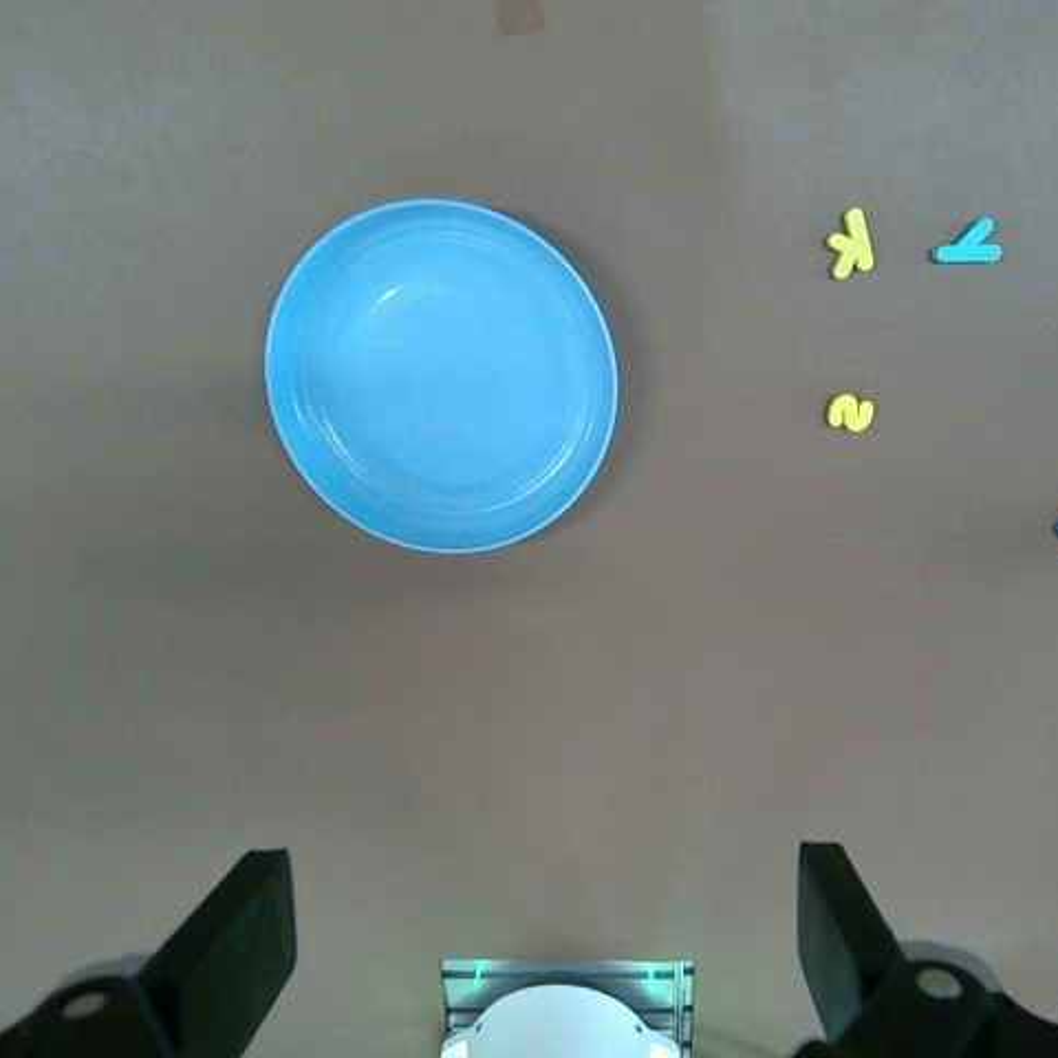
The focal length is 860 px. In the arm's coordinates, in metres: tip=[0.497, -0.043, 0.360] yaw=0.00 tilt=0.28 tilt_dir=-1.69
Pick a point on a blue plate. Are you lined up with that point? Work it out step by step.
Blue plate: pixel (439, 375)
Where the gripper would land: (604, 431)
Gap right in the image ≈ -0.095 m
Gap up in the image ≈ 0.030 m
Image right, in the arm's axes = (cos(yaw), sin(yaw)) = (cos(0.00), sin(0.00)) = (1.000, 0.000)
Image up, in the arm's axes = (-sin(yaw), cos(yaw)) = (0.000, 1.000)
Move = gap right × image right + gap up × image up = -0.095 × (1.000, 0.000) + 0.030 × (0.000, 1.000) = (-0.095, 0.030) m
Goal = tip + move = (0.497, -0.043) + (-0.095, 0.030) = (0.402, -0.013) m
Length of the move = √((-0.095)² + 0.030²) = 0.100 m
Lined up (within 0.02 m)? 0.100 ≥ 0.02, so no
